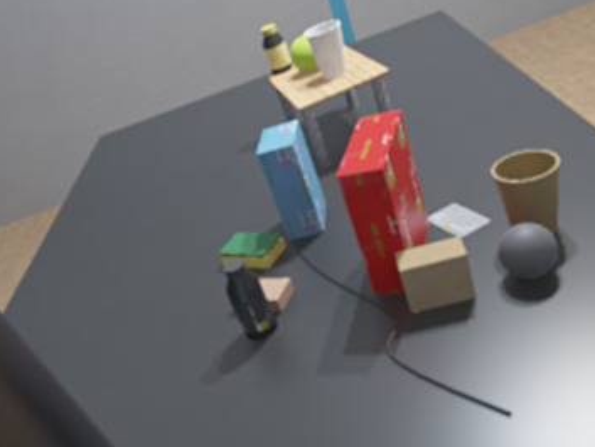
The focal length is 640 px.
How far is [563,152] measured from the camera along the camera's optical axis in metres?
1.076

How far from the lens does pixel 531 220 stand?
879 millimetres

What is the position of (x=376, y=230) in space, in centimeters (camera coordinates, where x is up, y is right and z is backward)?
(-1.0, 10.2, -84.8)

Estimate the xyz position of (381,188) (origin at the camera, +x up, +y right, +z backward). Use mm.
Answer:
(43, 103, -812)

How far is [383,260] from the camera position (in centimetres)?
87.2

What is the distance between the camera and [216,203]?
1.342m

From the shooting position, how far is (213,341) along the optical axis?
93.1 centimetres

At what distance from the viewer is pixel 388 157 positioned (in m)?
0.828

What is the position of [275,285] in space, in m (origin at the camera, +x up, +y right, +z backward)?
(-0.095, -0.034, -0.963)

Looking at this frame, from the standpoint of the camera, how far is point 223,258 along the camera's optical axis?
109.7 cm

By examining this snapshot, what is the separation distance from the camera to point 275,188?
1062 millimetres

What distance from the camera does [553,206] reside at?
34.48 inches
